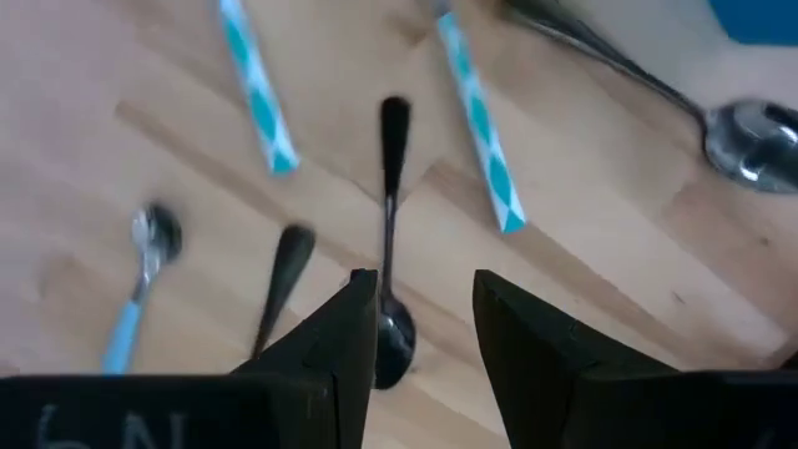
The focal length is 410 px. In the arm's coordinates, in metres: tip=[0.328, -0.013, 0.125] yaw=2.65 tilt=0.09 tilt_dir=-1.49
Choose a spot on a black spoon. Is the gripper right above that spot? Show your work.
Black spoon: pixel (389, 225)
Going straight down, the gripper lands at: (426, 191)
Error right in the picture ~ -0.021 m
Error up in the picture ~ -0.019 m
Picture right, in the arm's axes = (cos(yaw), sin(yaw)) = (cos(2.65), sin(2.65)) = (-0.882, 0.472)
Picture up, in the arm's axes = (-sin(yaw), cos(yaw)) = (-0.472, -0.882)
Move = error right * picture right + error up * picture up = -0.021 * (-0.882, 0.472) + (-0.019) * (-0.472, -0.882) = (0.027, 0.007) m
New position = tip + move = (0.328, -0.013) + (0.027, 0.007) = (0.355, -0.006) m
Length of the move = sqrt(0.027**2 + 0.007**2) = 0.028 m
Lined up (within 0.02 m)? 0.028 >= 0.02, so no
